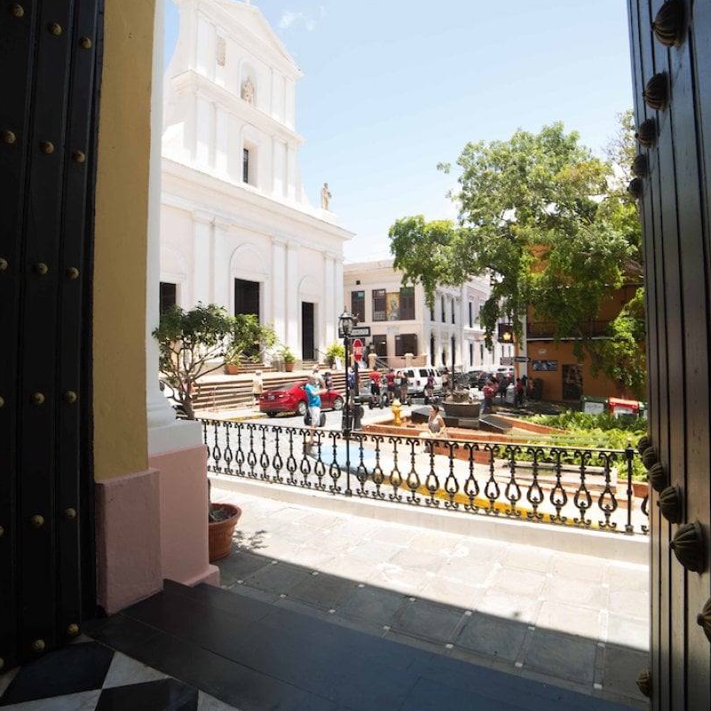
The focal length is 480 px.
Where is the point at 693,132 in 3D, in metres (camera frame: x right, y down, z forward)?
(0.61, -0.40, 0.83)

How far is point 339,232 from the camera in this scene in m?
33.7

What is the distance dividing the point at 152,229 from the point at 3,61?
161cm

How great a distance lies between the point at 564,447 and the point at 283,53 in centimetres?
3357

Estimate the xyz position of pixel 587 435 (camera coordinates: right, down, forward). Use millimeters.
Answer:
(5193, 1772, 10586)

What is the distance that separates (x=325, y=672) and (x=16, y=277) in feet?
7.25

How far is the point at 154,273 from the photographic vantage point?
3614 millimetres

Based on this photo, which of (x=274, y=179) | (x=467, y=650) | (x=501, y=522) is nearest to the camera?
(x=467, y=650)

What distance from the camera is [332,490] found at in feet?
22.5

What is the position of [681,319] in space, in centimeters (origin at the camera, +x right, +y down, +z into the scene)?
(70, -8, 101)

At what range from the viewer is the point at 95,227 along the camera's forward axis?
2.54 meters

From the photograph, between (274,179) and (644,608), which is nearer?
(644,608)

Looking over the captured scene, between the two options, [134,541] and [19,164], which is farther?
[134,541]

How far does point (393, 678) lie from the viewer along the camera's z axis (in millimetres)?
2188

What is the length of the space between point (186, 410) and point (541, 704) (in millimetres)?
4933

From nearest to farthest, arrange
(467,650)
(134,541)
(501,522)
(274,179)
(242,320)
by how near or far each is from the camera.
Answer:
(134,541) < (467,650) < (501,522) < (242,320) < (274,179)

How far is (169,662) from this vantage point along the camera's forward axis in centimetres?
215

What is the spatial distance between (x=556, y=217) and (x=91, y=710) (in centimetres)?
1823

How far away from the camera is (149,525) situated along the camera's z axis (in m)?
2.72

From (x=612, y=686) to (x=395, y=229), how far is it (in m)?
21.0

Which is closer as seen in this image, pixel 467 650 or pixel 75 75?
pixel 75 75

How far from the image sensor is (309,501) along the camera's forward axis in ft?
21.9

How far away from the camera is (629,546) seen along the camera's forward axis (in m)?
4.67
